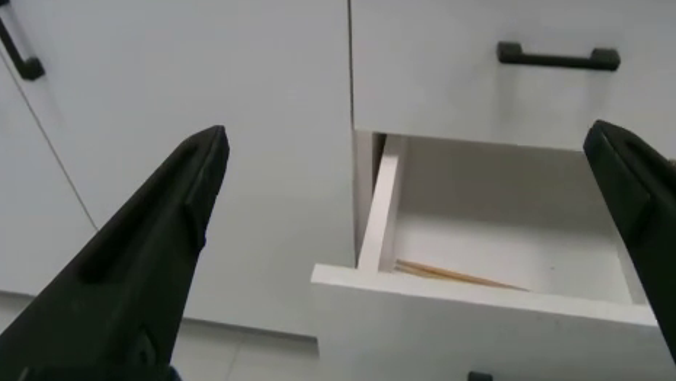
How far are the point at [631, 159] and the point at [130, 265] from each other, in cm? Roughly is fine. Reply in plain English. I get 11 cm.
Is the point at [74, 220] further away from the camera than the point at [82, 362]? yes
Find the depth of the point at [542, 157]. I need it in cm. Roughly is fine. Reply in plain English. Maybe 69 cm.
In this picture, how far from the camera is the point at [275, 48], in cm? Roughly is fine. Reply in plain English. I'd estimate 45 cm.
At what distance from the camera does the point at [130, 265] appear, in cm? Roughly is fine. Reply in plain English. About 9 cm.
Okay, the point at [631, 159] versus the point at [525, 12]: which one's closer to the camera? Reply in plain English. The point at [631, 159] is the nearer one.
